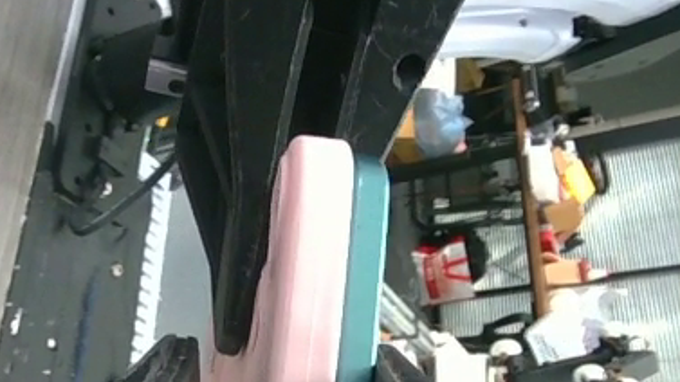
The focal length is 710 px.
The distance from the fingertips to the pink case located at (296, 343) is 2.6 cm.
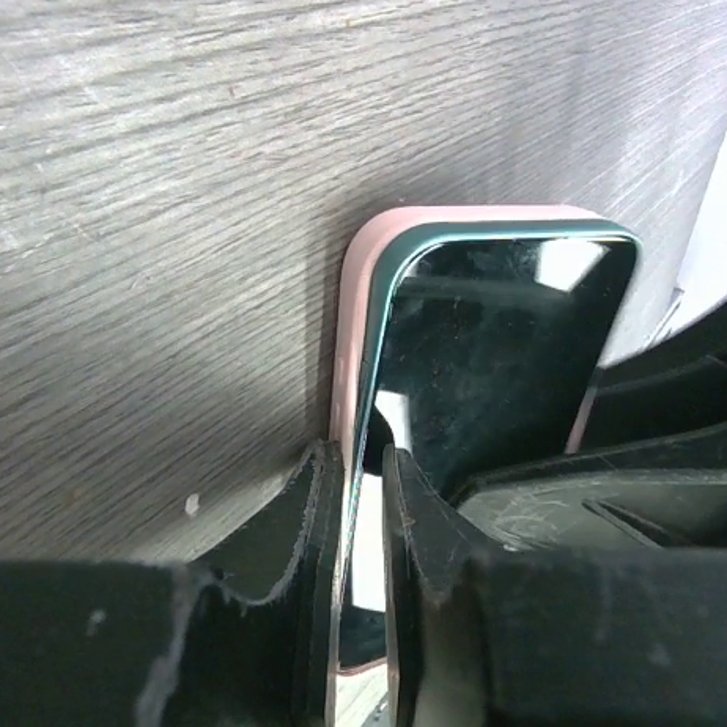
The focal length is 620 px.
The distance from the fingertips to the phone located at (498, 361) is 4.1 cm.
